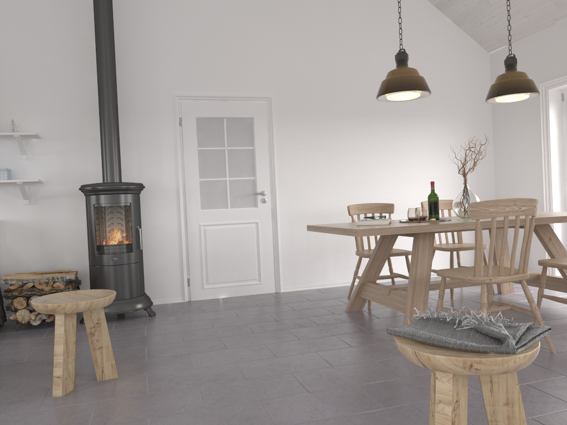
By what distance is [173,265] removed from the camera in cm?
490

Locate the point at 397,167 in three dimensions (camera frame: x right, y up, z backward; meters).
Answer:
(1.29, 0.51, -5.59)

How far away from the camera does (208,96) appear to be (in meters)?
4.98

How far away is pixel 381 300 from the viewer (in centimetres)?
374

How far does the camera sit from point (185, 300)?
492cm

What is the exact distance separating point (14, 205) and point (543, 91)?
540 centimetres

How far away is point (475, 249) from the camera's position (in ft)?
9.23

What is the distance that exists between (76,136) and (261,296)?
2374 millimetres

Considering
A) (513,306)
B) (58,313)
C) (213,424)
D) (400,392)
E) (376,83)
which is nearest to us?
(213,424)

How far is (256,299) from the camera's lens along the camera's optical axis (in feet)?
15.9

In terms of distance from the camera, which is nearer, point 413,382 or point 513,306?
point 413,382

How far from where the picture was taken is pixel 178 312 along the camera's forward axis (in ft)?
14.5

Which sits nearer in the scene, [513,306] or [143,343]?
[513,306]

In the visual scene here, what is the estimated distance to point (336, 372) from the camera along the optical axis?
267 centimetres

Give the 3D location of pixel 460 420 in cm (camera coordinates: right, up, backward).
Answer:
(53, -62, -147)

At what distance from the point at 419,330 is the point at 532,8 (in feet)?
15.2

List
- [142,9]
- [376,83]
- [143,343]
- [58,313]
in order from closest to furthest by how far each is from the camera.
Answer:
1. [58,313]
2. [143,343]
3. [142,9]
4. [376,83]

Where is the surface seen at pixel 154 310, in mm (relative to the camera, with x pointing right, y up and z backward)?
(-1194, -912, -4556)

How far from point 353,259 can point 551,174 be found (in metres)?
2.26

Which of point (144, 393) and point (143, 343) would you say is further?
point (143, 343)

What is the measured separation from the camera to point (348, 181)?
542 centimetres

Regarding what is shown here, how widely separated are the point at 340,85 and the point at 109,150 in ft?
8.40

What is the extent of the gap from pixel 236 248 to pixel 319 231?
1.51 meters
